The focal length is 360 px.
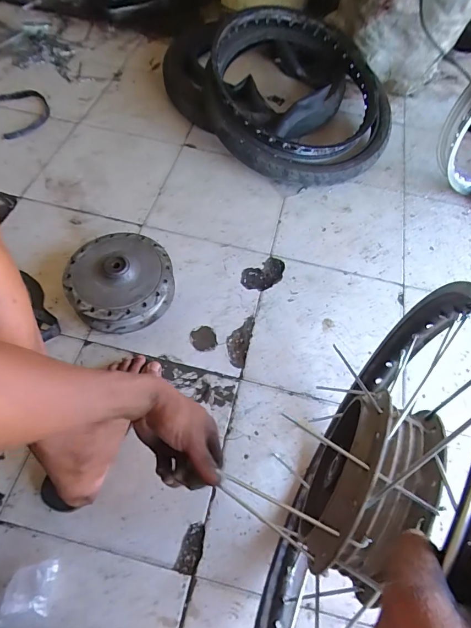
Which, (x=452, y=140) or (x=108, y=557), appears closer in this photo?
(x=108, y=557)

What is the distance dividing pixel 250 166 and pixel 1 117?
2.257ft

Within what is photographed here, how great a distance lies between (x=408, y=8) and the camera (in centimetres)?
95.8

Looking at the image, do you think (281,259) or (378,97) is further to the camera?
(378,97)

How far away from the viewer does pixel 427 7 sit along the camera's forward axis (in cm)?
94.1

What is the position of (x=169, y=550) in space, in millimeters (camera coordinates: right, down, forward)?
(-96, 346, 544)

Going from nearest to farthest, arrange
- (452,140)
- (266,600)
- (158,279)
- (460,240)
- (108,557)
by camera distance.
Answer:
(266,600)
(108,557)
(158,279)
(452,140)
(460,240)

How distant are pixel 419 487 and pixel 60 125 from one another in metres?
1.118

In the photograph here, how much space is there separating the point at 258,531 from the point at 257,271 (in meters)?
0.483

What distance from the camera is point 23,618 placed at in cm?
48.5

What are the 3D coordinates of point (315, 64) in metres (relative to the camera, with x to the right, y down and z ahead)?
(0.246, -0.766, 1.102)

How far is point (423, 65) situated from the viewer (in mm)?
1087

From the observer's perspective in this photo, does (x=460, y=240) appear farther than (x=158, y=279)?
Yes

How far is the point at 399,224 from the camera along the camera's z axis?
35.09 inches

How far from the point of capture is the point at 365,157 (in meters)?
0.930

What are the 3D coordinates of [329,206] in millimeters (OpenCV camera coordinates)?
(237, -269, 908)

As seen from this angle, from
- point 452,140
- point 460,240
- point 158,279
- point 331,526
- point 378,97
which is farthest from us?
point 378,97

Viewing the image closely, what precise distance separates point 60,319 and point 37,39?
1.054m

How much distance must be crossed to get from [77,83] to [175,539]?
1.242 m

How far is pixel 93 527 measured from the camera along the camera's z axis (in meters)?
0.551

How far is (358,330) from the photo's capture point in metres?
0.737

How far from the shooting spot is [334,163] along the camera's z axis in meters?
0.951

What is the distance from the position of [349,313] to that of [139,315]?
1.384ft
